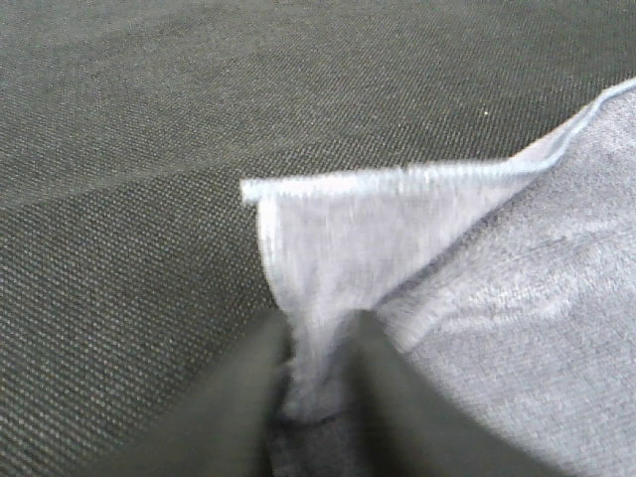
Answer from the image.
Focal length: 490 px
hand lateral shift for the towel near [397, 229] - right by 0.024m
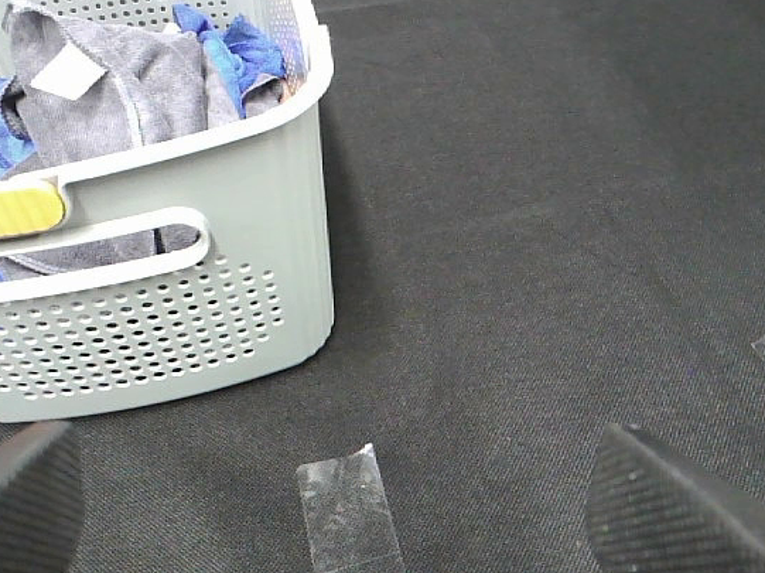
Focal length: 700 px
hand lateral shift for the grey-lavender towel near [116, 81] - left by 0.128m
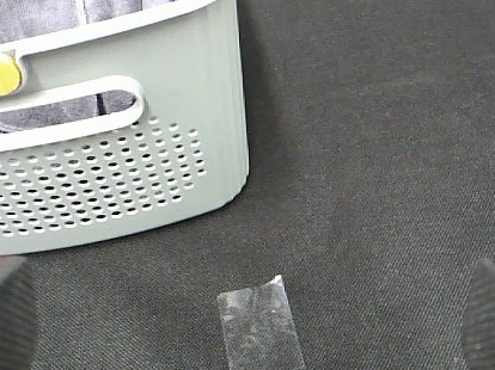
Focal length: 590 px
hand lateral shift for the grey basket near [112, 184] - left by 0.084m
